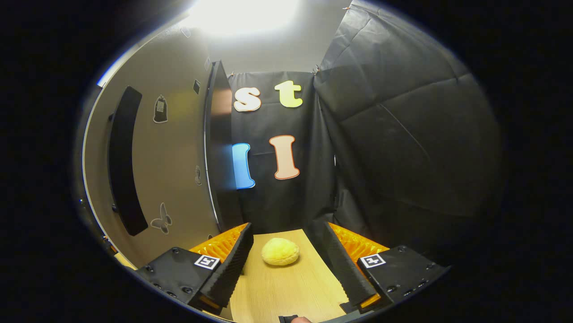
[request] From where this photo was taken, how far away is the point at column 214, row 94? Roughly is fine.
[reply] Looks like 374 mm.
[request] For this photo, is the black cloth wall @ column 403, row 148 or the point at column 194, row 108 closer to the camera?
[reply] It's the point at column 194, row 108.
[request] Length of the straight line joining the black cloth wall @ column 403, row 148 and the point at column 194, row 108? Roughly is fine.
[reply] Estimated: 622 mm.
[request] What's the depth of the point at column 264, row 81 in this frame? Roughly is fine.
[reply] It's roughly 922 mm from the lens.
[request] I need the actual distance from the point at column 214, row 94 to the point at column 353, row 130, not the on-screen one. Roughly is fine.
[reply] roughly 620 mm
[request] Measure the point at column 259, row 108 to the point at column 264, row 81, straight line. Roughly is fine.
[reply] Straight line: 285 mm.
